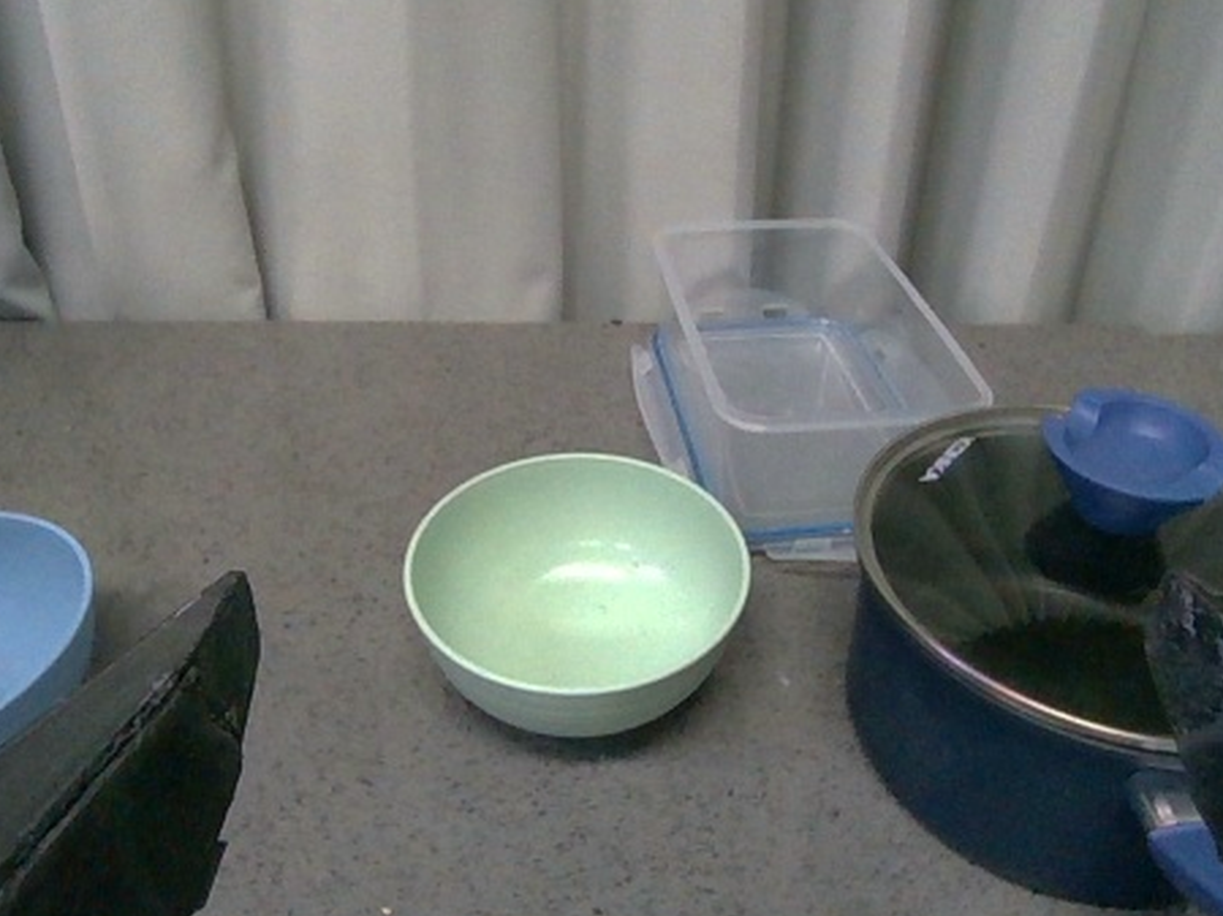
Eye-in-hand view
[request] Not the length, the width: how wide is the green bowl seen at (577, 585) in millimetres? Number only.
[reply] 132
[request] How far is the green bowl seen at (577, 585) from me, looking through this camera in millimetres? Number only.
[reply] 484
